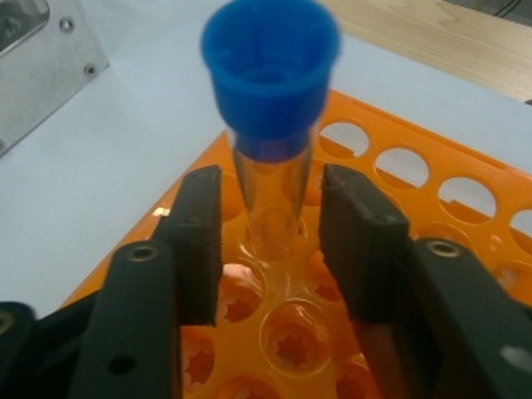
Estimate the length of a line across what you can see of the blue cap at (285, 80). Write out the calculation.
Physical size ~ 1.3 cm
Endpoints: (213, 80), (328, 80)
Size in the image = 328 - 213 = 115 px
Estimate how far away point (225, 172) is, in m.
0.127
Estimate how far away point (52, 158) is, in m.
0.200
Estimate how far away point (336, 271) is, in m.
0.086
